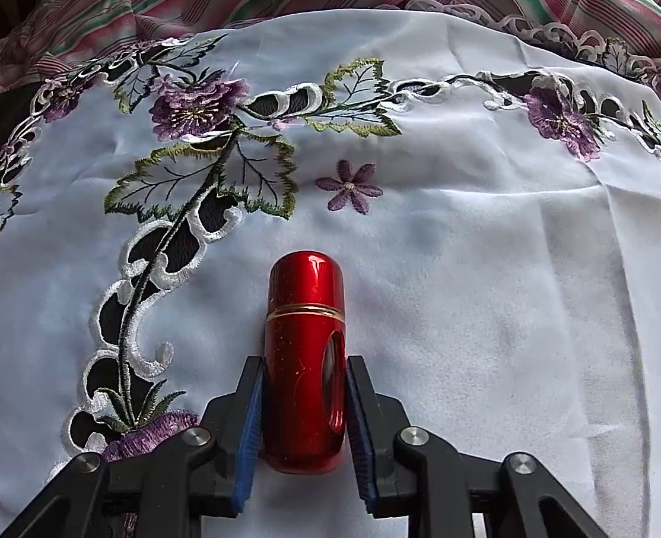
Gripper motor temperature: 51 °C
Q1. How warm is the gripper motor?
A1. 51 °C

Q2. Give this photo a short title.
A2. Gripper at a Shiny Red Container

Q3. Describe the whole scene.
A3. A black two-jaw gripper reaches in from the bottom of the photo, with its jaws on either side of a glossy red cylindrical container. Beneath is a pale cloth with purple flowers, green leaves and cut-out embroidery. Striped fabric shows along the top edge.

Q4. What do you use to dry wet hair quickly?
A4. A hair dryer

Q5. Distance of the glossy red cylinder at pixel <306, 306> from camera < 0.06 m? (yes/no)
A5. No

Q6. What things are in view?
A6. A shiny red cylindrical container, a white embroidered cloth, some striped fabric and two black gripper jaws are in view.

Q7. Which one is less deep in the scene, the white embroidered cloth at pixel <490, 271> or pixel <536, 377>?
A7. Pixel <536, 377>

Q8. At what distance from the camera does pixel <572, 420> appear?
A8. 0.109 m

